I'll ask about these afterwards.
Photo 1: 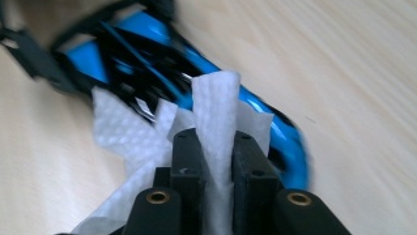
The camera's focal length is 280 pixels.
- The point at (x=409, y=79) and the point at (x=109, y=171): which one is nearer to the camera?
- the point at (x=109, y=171)
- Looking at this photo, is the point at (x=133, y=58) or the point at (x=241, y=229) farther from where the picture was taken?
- the point at (x=133, y=58)
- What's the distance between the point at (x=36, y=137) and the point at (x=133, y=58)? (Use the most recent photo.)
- approx. 7.0 cm
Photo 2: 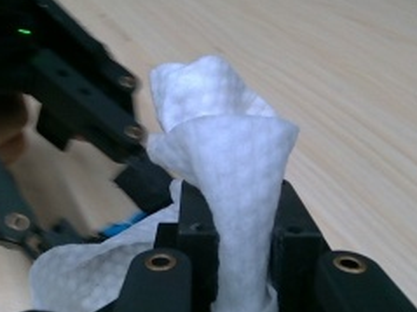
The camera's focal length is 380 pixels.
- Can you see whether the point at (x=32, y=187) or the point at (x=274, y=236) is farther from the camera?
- the point at (x=32, y=187)
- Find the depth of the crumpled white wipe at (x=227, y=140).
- approx. 8.4 cm
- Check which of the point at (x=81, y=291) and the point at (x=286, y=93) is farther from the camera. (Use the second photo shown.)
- the point at (x=286, y=93)
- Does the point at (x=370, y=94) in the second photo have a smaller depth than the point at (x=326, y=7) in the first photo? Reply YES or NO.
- NO
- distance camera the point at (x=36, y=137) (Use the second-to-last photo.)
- approx. 14.7 cm
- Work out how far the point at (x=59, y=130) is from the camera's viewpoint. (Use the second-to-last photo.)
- approx. 15.0 cm
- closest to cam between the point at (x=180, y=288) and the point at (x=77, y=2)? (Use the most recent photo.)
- the point at (x=180, y=288)
